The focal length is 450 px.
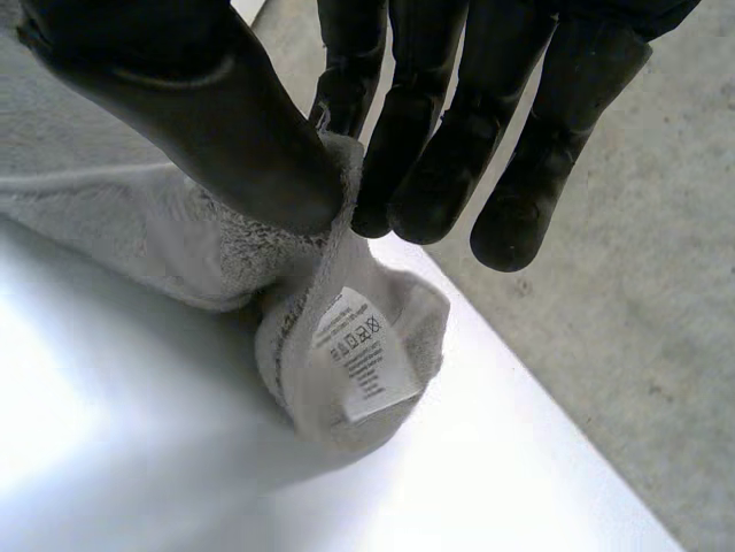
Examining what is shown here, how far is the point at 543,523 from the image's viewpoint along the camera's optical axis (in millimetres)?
440

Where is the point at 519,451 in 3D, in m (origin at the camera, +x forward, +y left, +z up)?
(0.492, -0.171, -0.196)

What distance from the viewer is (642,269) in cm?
55.9

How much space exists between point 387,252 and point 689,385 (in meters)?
0.400

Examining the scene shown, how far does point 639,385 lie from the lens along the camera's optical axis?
0.559 m

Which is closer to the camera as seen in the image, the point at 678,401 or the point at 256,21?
the point at 678,401

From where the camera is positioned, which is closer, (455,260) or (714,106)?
(714,106)

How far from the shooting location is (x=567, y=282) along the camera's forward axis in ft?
1.992

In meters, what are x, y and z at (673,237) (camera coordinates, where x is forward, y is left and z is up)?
(0.542, -0.375, 0.042)

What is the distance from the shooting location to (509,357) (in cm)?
62.3

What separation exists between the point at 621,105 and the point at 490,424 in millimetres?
433

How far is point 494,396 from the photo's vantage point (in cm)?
53.5

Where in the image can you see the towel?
[334, 335]

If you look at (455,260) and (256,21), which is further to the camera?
(256,21)

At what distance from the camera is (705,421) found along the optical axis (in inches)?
20.53

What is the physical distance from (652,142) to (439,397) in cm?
41.2

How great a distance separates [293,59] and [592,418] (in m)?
0.816

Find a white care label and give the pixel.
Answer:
[362,358]

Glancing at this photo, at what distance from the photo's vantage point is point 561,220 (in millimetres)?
613
